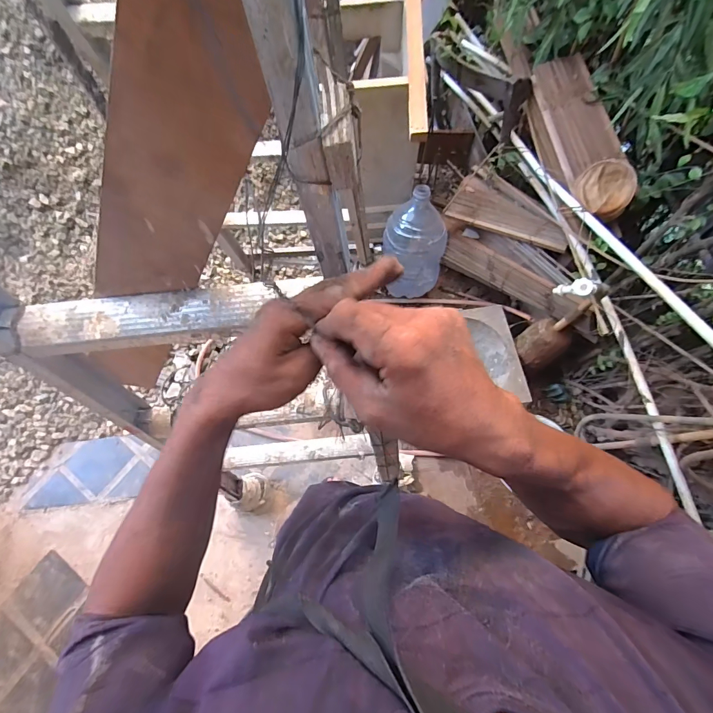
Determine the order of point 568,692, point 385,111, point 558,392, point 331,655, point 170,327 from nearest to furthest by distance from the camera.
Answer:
point 568,692
point 331,655
point 170,327
point 385,111
point 558,392

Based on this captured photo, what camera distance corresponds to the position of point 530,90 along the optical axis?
119.8cm

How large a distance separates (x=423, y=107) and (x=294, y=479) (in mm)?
1291

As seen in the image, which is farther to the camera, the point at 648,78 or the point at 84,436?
the point at 84,436

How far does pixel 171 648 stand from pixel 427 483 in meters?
1.213

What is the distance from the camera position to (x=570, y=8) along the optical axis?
110.3 centimetres

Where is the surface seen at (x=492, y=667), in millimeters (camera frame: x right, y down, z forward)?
(65, 148, 176)

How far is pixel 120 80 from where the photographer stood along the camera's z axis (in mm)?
237

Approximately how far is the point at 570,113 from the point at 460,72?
0.422 meters

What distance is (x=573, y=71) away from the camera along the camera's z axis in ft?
3.771

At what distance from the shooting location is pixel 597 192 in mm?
1083

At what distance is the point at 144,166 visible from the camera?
28.7cm

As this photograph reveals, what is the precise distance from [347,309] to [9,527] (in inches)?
73.62

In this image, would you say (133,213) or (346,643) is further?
(133,213)

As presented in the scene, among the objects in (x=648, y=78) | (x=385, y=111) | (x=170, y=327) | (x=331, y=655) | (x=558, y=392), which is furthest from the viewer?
(x=558, y=392)

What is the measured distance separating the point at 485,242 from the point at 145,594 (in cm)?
154.1

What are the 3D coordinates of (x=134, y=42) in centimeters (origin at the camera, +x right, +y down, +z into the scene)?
(-13.1, -18.6, 21.9)

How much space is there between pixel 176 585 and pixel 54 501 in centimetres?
155.0

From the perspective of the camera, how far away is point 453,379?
212 millimetres

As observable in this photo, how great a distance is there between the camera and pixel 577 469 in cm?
27.3

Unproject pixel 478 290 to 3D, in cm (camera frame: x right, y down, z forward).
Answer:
(54.3, -29.5, 165.2)

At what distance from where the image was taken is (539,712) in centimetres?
15.7
